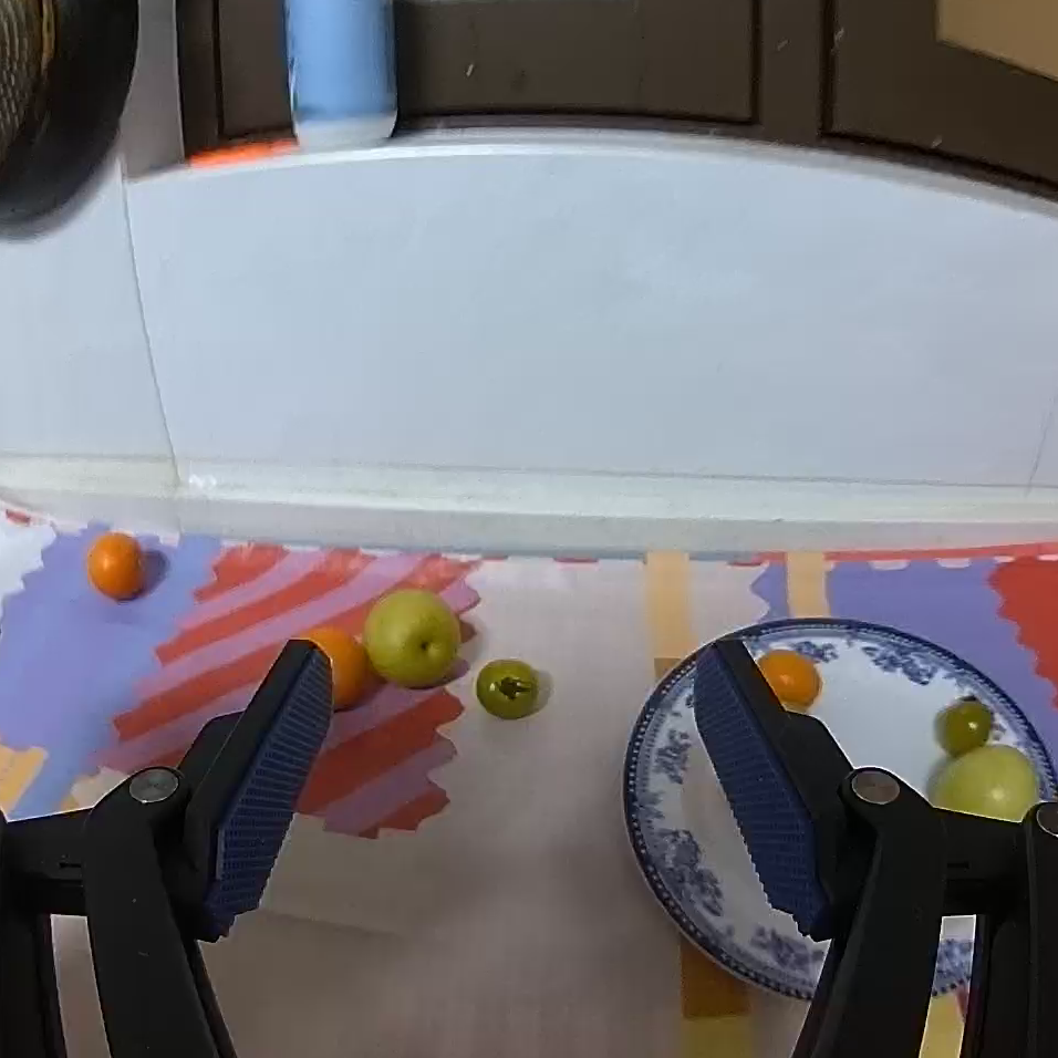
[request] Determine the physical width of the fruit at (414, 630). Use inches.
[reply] around 1.8 in
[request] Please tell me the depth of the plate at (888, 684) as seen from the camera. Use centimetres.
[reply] around 30.7 cm
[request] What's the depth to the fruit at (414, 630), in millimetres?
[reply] around 312 mm
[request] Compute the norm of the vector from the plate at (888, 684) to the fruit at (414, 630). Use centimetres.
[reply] around 24.6 cm
